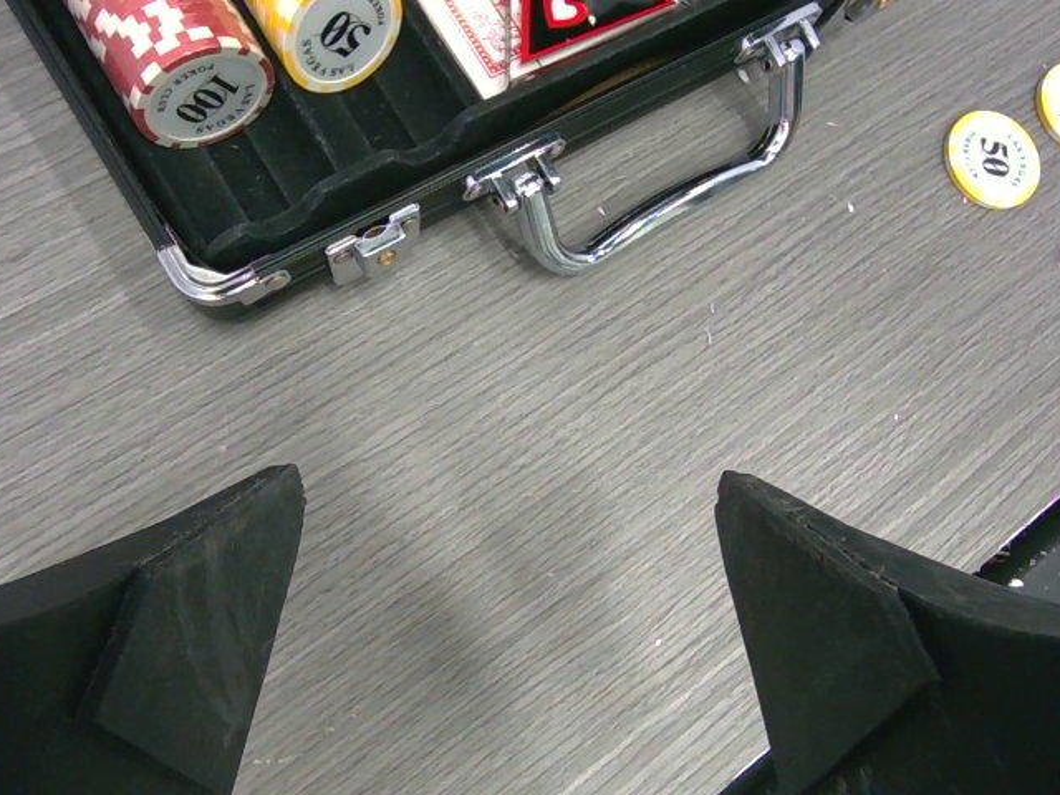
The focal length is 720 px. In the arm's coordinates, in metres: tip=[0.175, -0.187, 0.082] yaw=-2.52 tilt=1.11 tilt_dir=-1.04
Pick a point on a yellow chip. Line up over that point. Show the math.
Yellow chip: at (991, 149)
Going straight down, the gripper lands at: (469, 513)
Offset right in the image ≈ 0.200 m
Offset up in the image ≈ 0.140 m
Image right, in the arm's axes = (cos(yaw), sin(yaw)) = (cos(-2.52), sin(-2.52)) = (-0.813, -0.582)
Image up, in the arm's axes = (-sin(yaw), cos(yaw)) = (0.582, -0.813)
Move = offset right * image right + offset up * image up = 0.200 * (-0.813, -0.582) + 0.140 * (0.582, -0.813) = (-0.081, -0.230) m
New position = tip + move = (0.175, -0.187) + (-0.081, -0.230) = (0.094, -0.417) m
Length of the move = sqrt((-0.081)^2 + (-0.230)^2) = 0.244 m
Already lined up (within 0.02 m)? 0.244 >= 0.02, so no
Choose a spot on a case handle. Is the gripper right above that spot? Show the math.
Case handle: at (517, 181)
Going straight down, the gripper lands at: (469, 513)
Offset right in the image ≈ 0.009 m
Offset up in the image ≈ 0.091 m
Image right, in the arm's axes = (cos(yaw), sin(yaw)) = (cos(-2.52), sin(-2.52)) = (-0.813, -0.582)
Image up, in the arm's axes = (-sin(yaw), cos(yaw)) = (0.582, -0.813)
Move = offset right * image right + offset up * image up = 0.009 * (-0.813, -0.582) + 0.091 * (0.582, -0.813) = (0.046, -0.079) m
New position = tip + move = (0.175, -0.187) + (0.046, -0.079) = (0.221, -0.266) m
Length of the move = sqrt(0.046^2 + (-0.079)^2) = 0.091 m
Lined up (within 0.02 m)? 0.091 >= 0.02, so no
